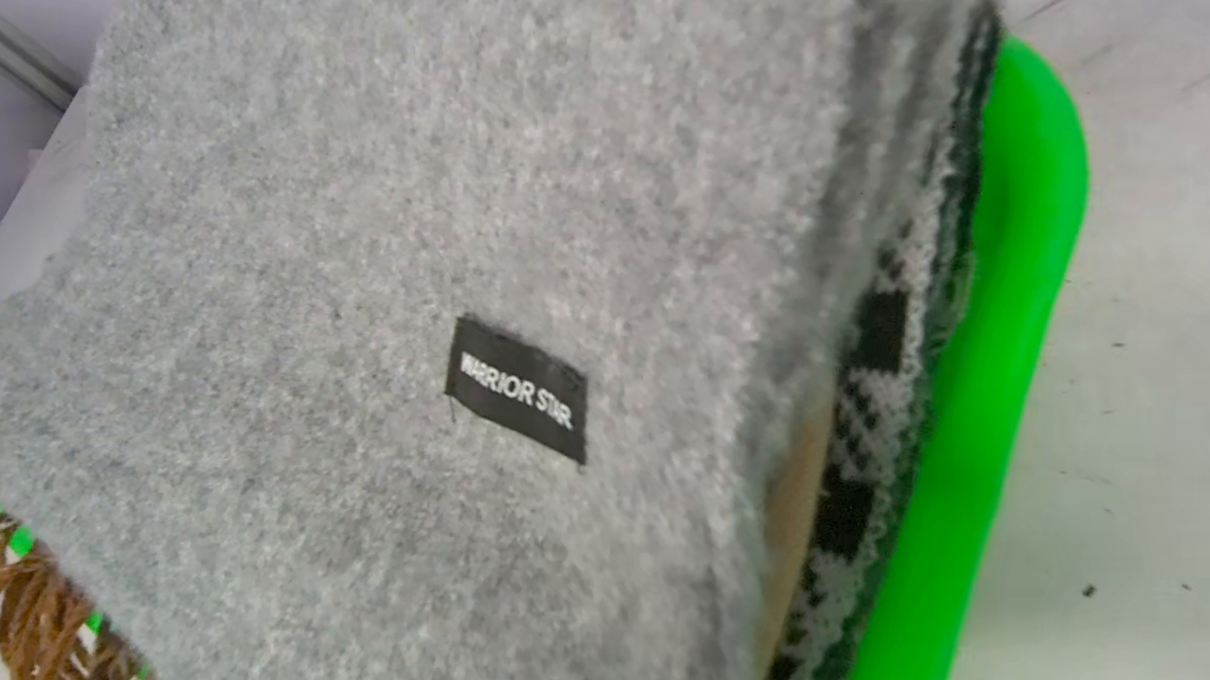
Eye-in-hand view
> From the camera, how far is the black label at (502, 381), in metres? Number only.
0.155
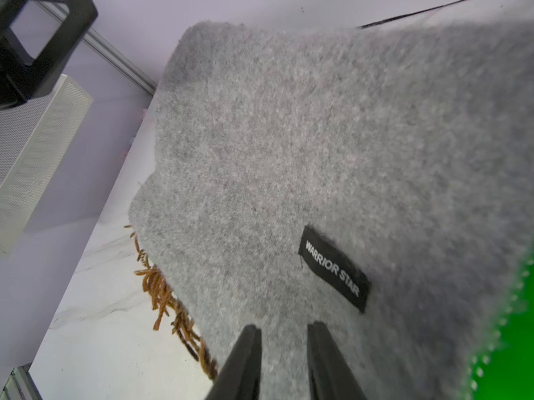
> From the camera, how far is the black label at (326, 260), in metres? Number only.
0.125
